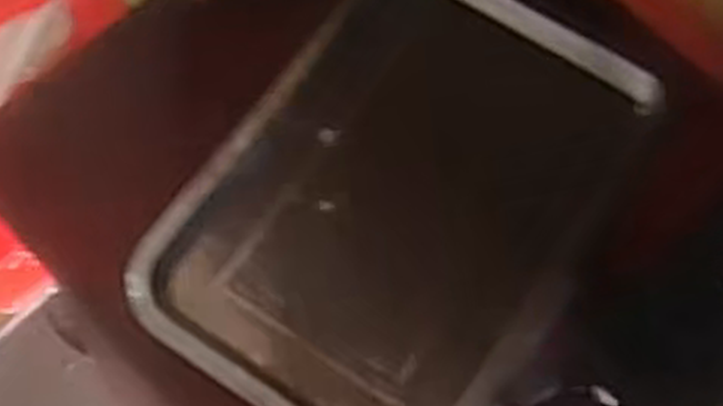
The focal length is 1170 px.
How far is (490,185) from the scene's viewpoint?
0.664 m

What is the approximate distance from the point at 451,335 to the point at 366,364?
4.8cm

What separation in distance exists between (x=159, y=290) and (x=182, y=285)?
13mm

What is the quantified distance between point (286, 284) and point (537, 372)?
0.137 m

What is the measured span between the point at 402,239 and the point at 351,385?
0.092 metres

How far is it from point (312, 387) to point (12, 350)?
0.737 meters

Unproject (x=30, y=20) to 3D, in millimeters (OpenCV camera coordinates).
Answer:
(-207, -114, 711)

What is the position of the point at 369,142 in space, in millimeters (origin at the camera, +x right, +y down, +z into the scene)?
(4, -35, 668)

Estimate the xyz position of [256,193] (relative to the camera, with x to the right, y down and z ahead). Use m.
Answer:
(-0.058, -0.005, 0.640)

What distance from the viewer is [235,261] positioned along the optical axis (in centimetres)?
62.7

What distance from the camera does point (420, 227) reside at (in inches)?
25.98

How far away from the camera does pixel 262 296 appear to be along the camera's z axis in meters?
0.625

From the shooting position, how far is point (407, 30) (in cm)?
68.8

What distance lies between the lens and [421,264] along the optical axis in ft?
2.143

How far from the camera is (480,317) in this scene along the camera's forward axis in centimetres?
63.4

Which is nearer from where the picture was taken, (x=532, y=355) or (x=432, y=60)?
(x=532, y=355)

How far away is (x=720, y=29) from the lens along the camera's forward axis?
0.387 meters

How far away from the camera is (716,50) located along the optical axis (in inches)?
15.35

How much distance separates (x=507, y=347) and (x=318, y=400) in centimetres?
10.2
